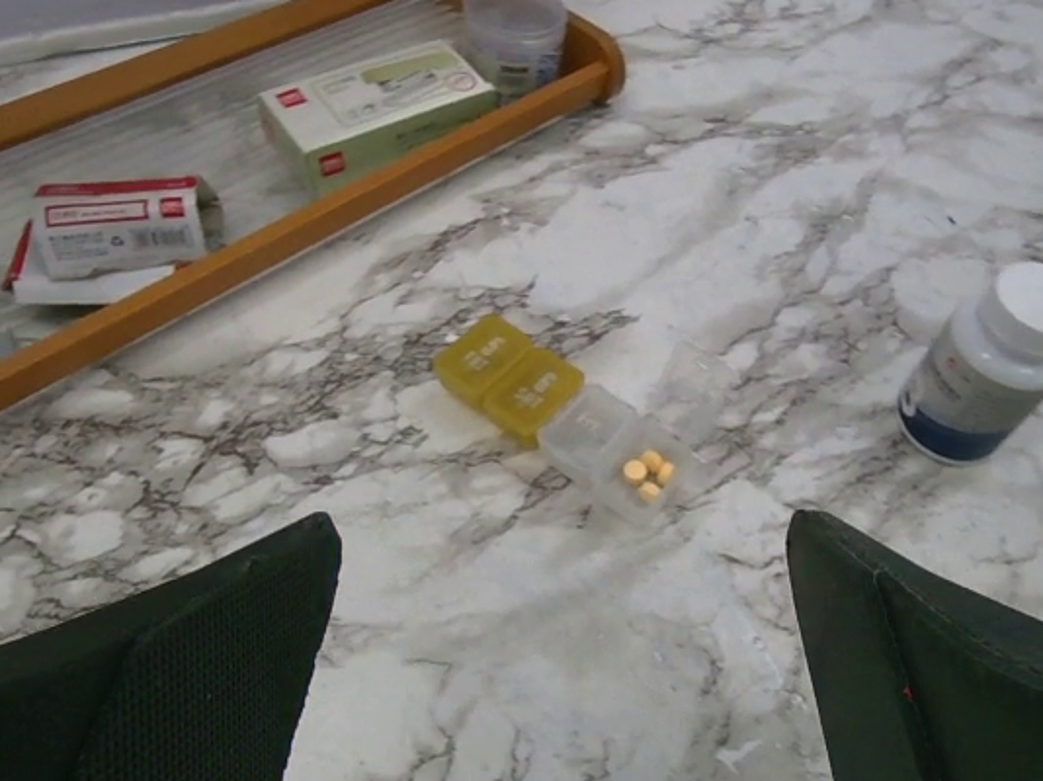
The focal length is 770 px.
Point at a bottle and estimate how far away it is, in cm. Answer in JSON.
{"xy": [999, 356], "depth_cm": 30.0}
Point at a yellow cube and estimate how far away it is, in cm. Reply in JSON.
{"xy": [540, 383], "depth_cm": 33.0}
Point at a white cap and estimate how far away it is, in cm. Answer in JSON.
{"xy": [1034, 307], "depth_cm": 28.9}
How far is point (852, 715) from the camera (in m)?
0.115
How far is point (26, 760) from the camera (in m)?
0.067
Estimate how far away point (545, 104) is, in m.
0.435
